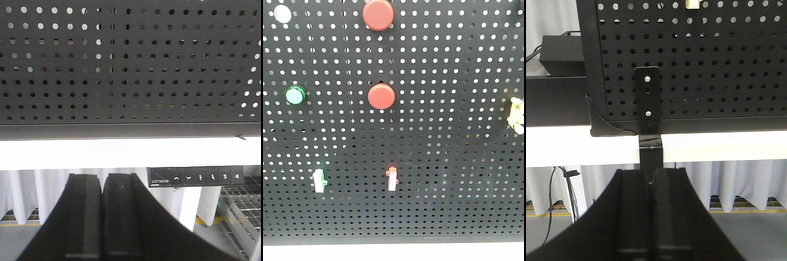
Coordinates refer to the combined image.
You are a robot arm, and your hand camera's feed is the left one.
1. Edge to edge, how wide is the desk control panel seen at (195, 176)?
Around 2.6 centimeters.
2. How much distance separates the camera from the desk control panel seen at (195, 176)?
Around 36.4 centimeters.
